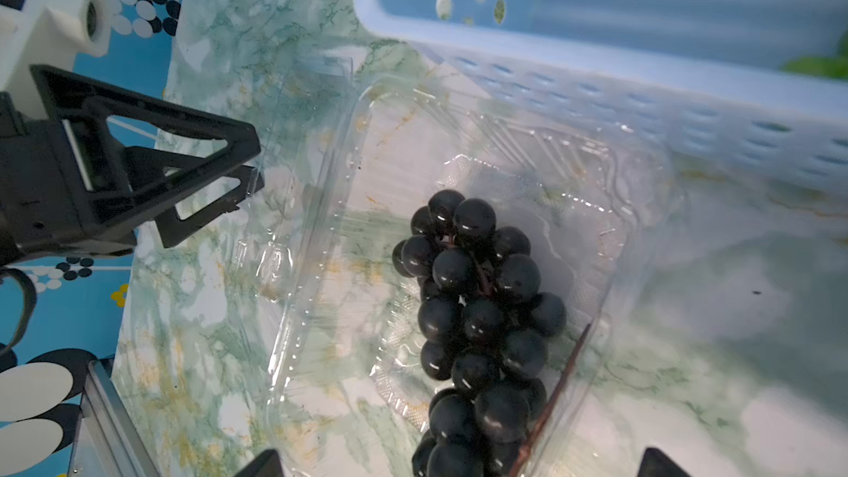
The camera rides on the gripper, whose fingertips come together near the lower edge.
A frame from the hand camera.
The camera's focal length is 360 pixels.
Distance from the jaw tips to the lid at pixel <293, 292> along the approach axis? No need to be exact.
16 centimeters.

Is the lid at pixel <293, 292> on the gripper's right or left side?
Left.

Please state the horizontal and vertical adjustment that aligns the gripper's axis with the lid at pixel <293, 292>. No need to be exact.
11 centimeters left and 4 centimeters down.

